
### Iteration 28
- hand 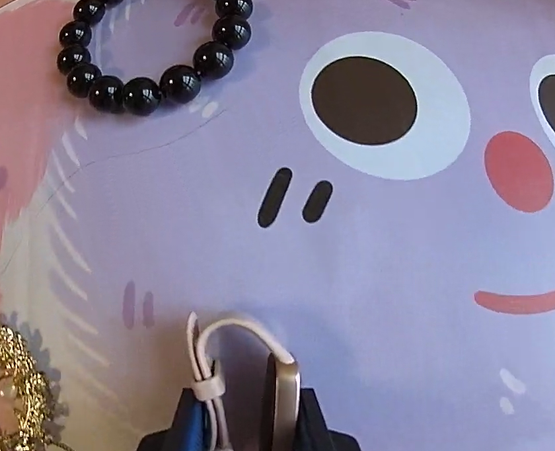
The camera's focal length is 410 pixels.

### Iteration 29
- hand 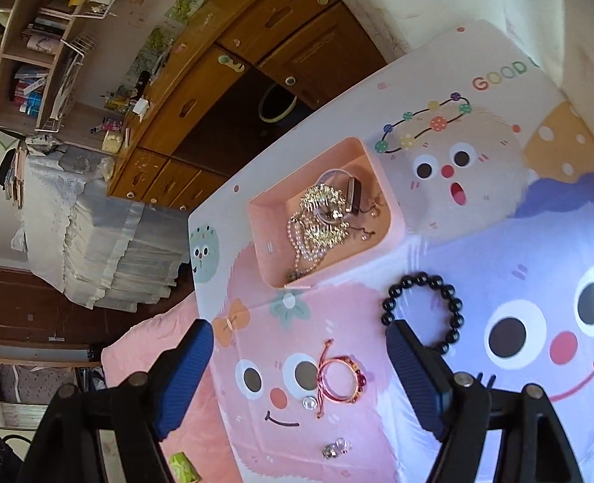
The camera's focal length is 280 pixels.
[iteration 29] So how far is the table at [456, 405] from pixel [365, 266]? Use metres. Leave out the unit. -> 0.243
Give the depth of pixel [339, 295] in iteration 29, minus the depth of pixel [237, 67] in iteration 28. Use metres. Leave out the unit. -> 0.166
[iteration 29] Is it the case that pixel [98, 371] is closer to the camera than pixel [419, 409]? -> No.
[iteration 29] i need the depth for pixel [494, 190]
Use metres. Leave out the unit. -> 0.218
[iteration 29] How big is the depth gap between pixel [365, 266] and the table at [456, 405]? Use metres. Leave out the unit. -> 0.240
